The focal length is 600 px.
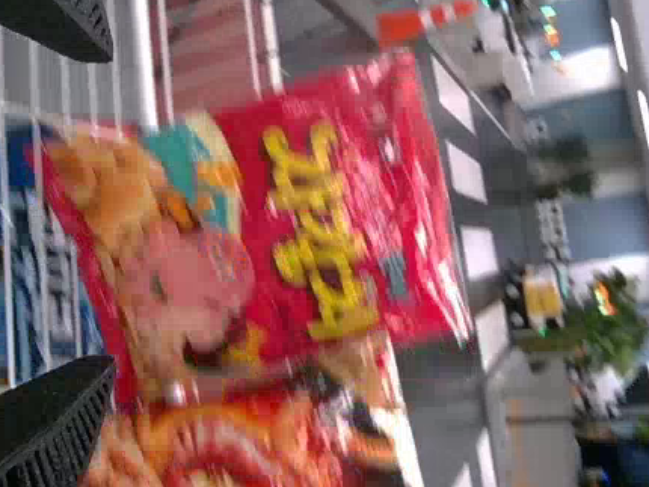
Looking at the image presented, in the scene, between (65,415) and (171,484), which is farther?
(171,484)

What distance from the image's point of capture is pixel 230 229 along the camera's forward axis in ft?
1.166

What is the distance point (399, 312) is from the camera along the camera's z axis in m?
0.363

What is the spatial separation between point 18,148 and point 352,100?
226mm

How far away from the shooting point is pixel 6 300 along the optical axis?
401 millimetres

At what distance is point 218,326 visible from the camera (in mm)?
360

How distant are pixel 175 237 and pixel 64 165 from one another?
8.6 cm

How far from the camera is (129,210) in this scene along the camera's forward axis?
35.5 cm

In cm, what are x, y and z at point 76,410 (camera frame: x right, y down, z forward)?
(-5.2, 3.5, 12.8)

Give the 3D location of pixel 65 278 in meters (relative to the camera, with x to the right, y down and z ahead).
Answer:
(-0.163, 0.022, 0.383)

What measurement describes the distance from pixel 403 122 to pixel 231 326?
0.164 m

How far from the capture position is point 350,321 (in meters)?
0.359

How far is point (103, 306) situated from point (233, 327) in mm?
83

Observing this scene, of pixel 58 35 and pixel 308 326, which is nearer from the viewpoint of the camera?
pixel 58 35

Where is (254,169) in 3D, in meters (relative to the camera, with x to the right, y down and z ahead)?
(-0.042, -0.045, 0.358)

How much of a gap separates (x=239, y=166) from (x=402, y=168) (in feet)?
0.327

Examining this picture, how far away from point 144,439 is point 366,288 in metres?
0.150

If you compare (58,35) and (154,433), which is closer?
(58,35)

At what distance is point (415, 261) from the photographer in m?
0.366

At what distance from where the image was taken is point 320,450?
339 millimetres

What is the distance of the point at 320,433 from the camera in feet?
1.117
